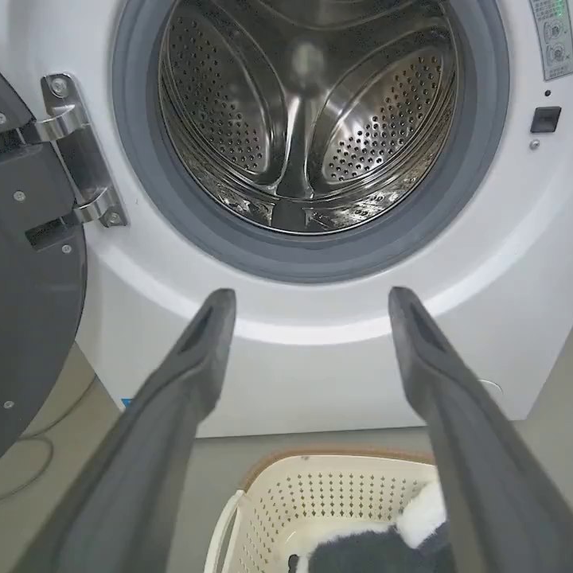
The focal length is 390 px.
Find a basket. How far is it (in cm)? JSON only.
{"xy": [307, 501], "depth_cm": 50.5}
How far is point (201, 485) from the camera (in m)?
0.58
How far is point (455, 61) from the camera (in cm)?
34.3
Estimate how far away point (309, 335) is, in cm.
48.1
